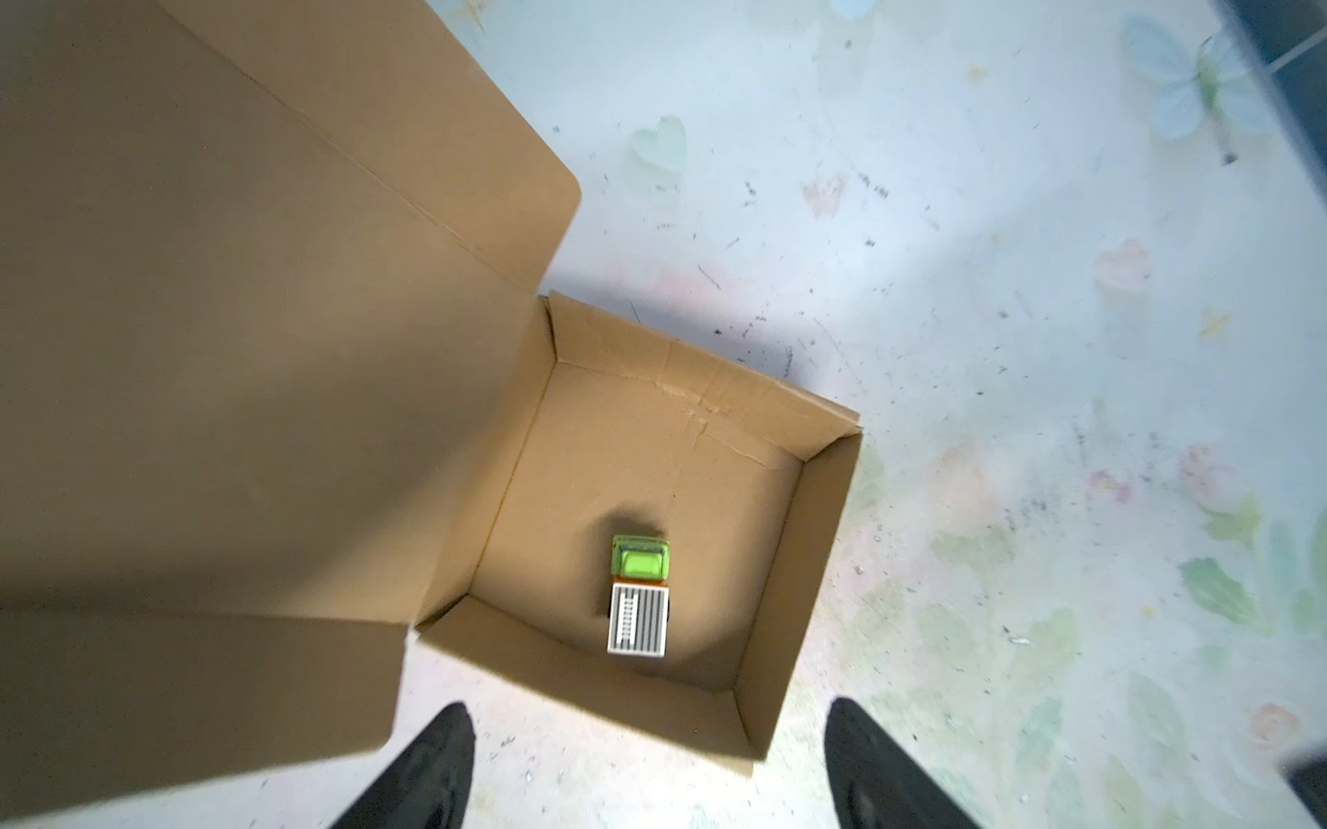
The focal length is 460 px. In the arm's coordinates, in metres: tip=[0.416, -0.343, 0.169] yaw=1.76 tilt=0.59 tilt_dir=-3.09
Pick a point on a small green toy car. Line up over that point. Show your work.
Small green toy car: pixel (638, 550)
Going straight down, the gripper lands at: (617, 605)
Offset right in the picture ≈ 0.010 m
Offset up in the picture ≈ 0.021 m
Picture right, in the arm's axes = (cos(yaw), sin(yaw)) = (cos(1.76), sin(1.76)) = (-0.188, 0.982)
Picture up, in the arm's axes = (-sin(yaw), cos(yaw)) = (-0.982, -0.188)
Move = offset right × picture right + offset up × picture up = 0.010 × (-0.188, 0.982) + 0.021 × (-0.982, -0.188) = (-0.023, 0.006) m
Target = tip + move = (0.416, -0.343) + (-0.023, 0.006) = (0.393, -0.337) m
Length of the move = √((-0.023)² + 0.006²) = 0.024 m
Lined up to begin with (within 0.02 m)? 0.024 ≥ 0.02, so no
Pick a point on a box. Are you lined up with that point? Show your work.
Box: pixel (329, 444)
Going straight down, the gripper lands at: (617, 605)
Offset right in the picture ≈ -0.101 m
Offset up in the picture ≈ 0.061 m
Picture right, in the arm's axes = (cos(yaw), sin(yaw)) = (cos(1.76), sin(1.76)) = (-0.188, 0.982)
Picture up, in the arm's axes = (-sin(yaw), cos(yaw)) = (-0.982, -0.188)
Move = offset right × picture right + offset up × picture up = -0.101 × (-0.188, 0.982) + 0.061 × (-0.982, -0.188) = (-0.041, -0.111) m
Target = tip + move = (0.416, -0.343) + (-0.041, -0.111) = (0.375, -0.454) m
Length of the move = √((-0.041)² + (-0.111)²) = 0.118 m
Lined up (within 0.02 m)? 0.118 ≥ 0.02, so no
